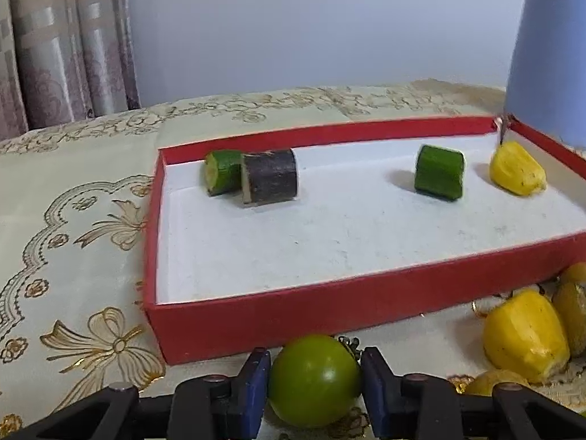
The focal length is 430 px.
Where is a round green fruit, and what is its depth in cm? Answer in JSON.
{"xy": [313, 380], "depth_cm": 13.0}
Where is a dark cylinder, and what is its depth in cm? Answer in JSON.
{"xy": [269, 176], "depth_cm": 26.6}
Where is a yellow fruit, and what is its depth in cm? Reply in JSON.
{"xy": [524, 337], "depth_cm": 16.3}
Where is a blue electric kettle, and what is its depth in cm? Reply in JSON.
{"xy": [576, 53], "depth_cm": 37.5}
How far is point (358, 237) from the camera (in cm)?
25.4
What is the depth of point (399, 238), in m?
0.255
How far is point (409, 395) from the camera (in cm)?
10.1
